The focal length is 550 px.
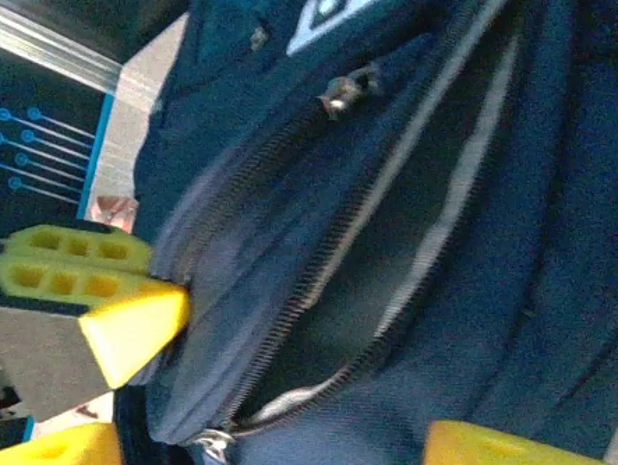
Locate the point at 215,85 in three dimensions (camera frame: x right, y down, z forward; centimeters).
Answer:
(-6.0, -9.4, 35.0)

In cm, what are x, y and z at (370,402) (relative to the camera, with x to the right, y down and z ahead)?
(1.7, 4.6, 14.9)

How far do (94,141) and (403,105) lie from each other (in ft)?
2.566

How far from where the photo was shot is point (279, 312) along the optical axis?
0.145 meters

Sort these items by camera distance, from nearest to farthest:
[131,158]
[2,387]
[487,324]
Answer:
[487,324] < [2,387] < [131,158]

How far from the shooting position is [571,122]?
0.154 m

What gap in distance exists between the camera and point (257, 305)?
149 mm

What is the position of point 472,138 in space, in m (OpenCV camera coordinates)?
(0.045, -0.026, 0.154)

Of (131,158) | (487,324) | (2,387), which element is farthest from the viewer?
(131,158)

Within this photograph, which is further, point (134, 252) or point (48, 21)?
point (48, 21)

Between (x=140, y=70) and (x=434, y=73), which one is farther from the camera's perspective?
(x=140, y=70)

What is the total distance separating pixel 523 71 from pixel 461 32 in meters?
0.020

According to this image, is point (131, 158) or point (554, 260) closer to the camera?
point (554, 260)

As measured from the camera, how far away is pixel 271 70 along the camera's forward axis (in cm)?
29.8

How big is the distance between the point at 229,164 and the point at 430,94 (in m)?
0.057

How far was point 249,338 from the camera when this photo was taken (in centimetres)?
14.9

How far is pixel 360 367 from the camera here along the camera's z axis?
14.7 cm

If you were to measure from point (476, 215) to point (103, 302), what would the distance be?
4.47 inches

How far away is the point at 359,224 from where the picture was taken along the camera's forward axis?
0.145 m

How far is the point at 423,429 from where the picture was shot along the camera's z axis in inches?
5.57

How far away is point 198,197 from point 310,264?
0.041m

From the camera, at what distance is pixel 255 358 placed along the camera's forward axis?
0.150 m

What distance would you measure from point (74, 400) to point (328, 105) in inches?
4.99
